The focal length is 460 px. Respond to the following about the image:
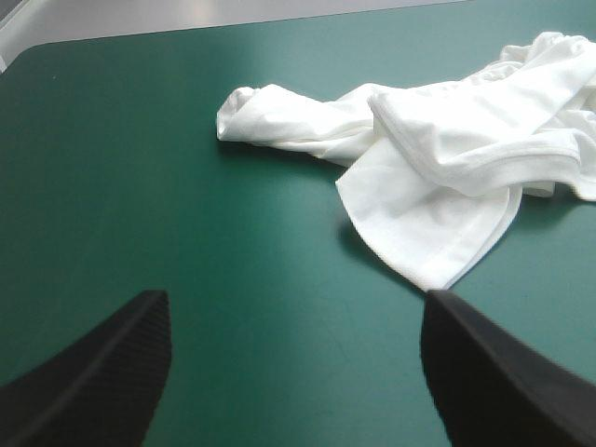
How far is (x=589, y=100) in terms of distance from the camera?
36.4 centimetres

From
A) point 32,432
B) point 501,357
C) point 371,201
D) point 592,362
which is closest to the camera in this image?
point 32,432

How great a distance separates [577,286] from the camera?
0.260 m

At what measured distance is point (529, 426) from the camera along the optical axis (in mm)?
70

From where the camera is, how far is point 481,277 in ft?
0.870

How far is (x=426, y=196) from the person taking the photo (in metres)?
0.320

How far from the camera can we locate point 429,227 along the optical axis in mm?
304

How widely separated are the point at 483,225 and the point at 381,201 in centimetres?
6.6

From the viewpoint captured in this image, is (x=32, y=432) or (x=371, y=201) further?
(x=371, y=201)

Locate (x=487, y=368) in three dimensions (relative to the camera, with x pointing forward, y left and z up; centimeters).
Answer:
(8.5, -3.5, -3.1)

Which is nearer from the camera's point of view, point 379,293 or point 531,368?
point 531,368

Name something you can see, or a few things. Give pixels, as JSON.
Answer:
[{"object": "T-shirt", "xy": [438, 158]}]

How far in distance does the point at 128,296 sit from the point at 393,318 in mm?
159

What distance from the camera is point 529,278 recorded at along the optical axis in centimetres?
26.5

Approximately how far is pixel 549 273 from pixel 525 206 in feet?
0.206

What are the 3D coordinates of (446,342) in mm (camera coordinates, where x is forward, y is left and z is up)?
(102, -34, -31)

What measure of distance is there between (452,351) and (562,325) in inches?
7.11

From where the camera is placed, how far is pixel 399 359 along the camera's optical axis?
0.237 metres
